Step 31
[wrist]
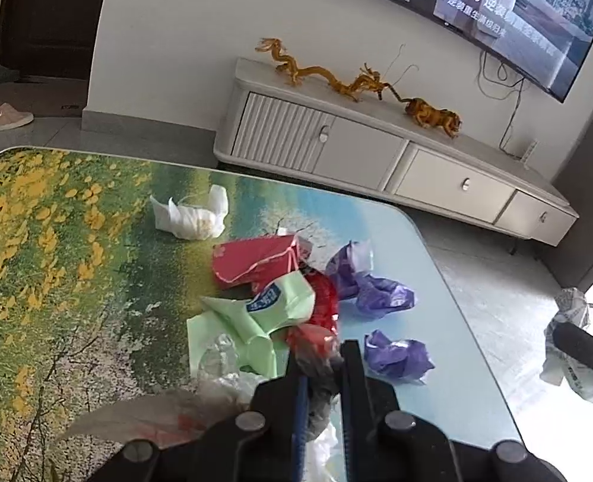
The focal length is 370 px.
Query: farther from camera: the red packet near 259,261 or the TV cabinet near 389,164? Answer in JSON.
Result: {"result": "TV cabinet"}
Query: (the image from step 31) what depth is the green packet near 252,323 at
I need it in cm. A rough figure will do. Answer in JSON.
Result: {"result_cm": 24}
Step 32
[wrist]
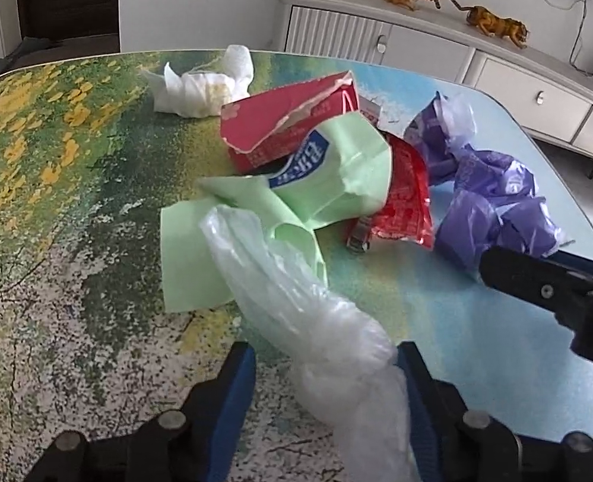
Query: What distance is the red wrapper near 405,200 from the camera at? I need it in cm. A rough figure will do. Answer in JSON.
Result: {"result_cm": 17}
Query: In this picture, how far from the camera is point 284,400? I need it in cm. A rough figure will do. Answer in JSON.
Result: {"result_cm": 12}
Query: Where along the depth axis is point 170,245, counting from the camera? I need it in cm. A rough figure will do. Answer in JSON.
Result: {"result_cm": 13}
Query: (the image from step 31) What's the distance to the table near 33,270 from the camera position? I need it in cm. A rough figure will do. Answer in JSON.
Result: {"result_cm": 25}
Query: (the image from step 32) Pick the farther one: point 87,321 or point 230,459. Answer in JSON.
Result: {"result": "point 87,321"}
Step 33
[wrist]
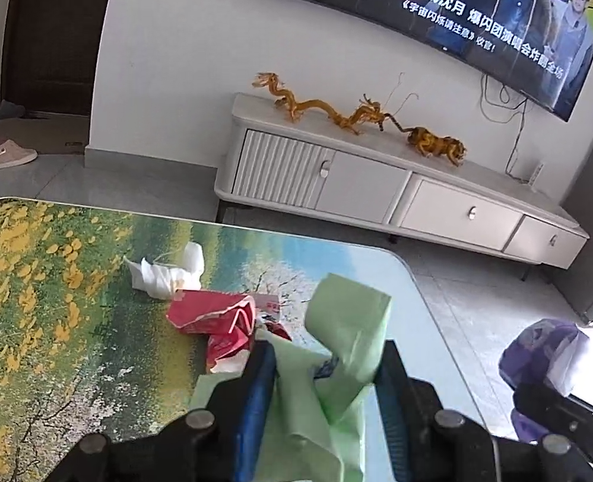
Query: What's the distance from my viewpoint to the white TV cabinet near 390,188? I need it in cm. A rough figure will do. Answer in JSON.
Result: {"result_cm": 123}
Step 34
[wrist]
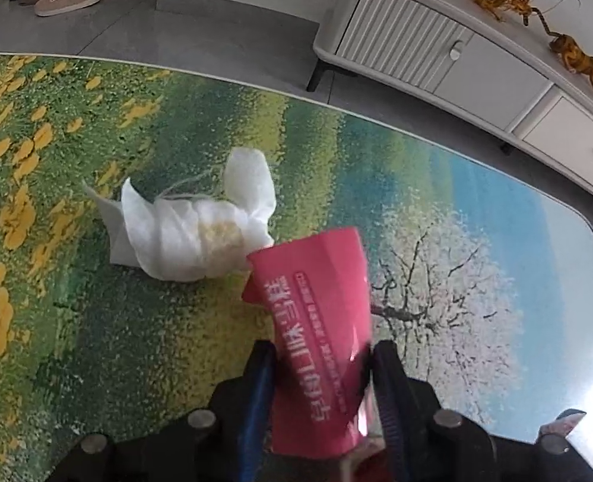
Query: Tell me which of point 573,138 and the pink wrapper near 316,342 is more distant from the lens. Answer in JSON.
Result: {"result": "point 573,138"}
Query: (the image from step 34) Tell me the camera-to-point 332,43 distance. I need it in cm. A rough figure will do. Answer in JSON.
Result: {"result_cm": 83}
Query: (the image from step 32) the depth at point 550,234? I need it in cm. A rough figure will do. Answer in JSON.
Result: {"result_cm": 14}
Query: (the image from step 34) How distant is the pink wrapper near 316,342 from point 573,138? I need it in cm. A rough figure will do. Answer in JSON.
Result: {"result_cm": 121}
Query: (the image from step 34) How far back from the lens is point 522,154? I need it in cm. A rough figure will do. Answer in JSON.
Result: {"result_cm": 118}
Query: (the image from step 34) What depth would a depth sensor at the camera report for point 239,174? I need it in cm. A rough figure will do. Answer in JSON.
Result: {"result_cm": 14}
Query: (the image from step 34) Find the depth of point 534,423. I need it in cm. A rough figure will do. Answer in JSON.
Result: {"result_cm": 14}
